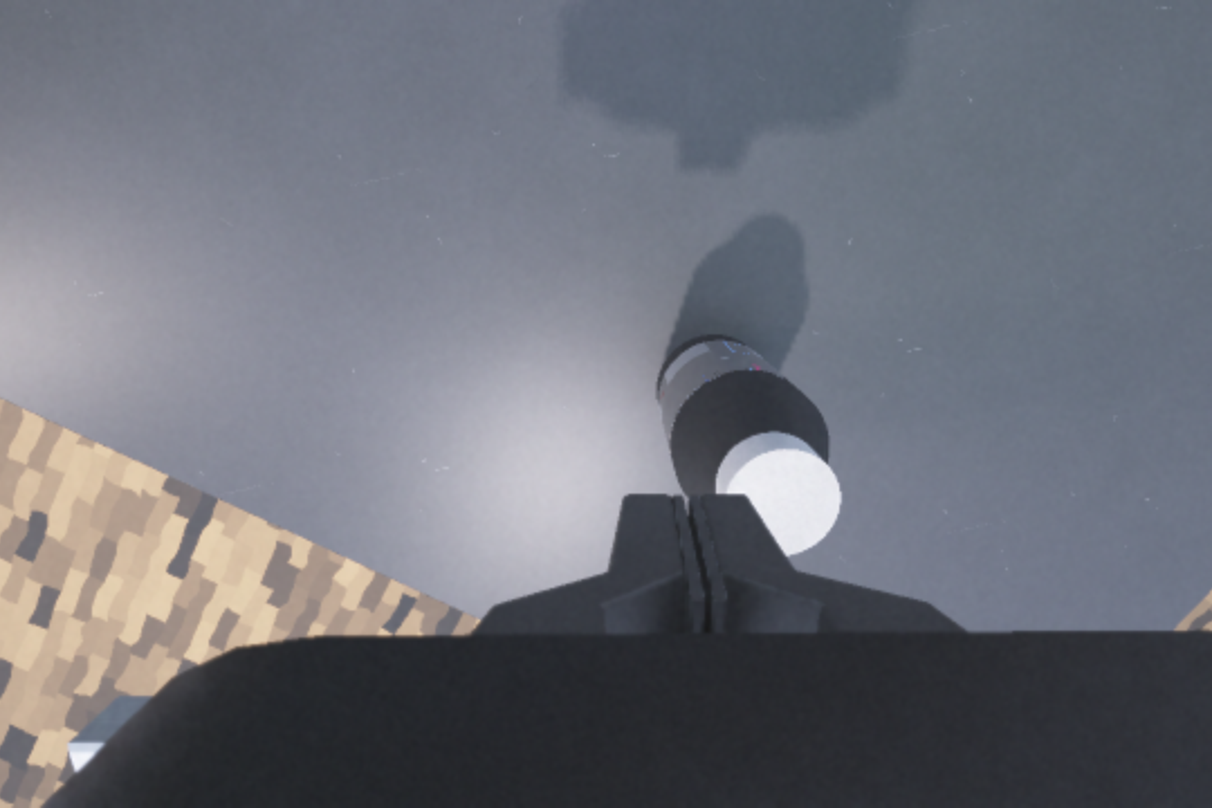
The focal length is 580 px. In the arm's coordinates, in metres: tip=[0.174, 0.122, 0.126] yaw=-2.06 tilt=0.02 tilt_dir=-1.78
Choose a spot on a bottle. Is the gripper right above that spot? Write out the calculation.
Bottle: at (748, 436)
Where the gripper would land: (642, 356)
Gap right in the picture ≈ 0.025 m
Gap up in the picture ≈ -0.002 m
Picture right, in the arm's axes = (cos(yaw), sin(yaw)) = (cos(-2.06), sin(-2.06)) = (-0.470, -0.883)
Picture up, in the arm's axes = (-sin(yaw), cos(yaw)) = (0.883, -0.470)
Move = gap right * picture right + gap up * picture up = 0.025 * (-0.470, -0.883) + (-0.002) * (0.883, -0.470) = (-0.014, -0.021) m
Target = tip + move = (0.174, 0.122) + (-0.014, -0.021) = (0.160, 0.101) m
Length of the move = sqrt((-0.014)^2 + (-0.021)^2) = 0.025 m
Lined up (within 0.02 m)? 0.025 >= 0.02, so no
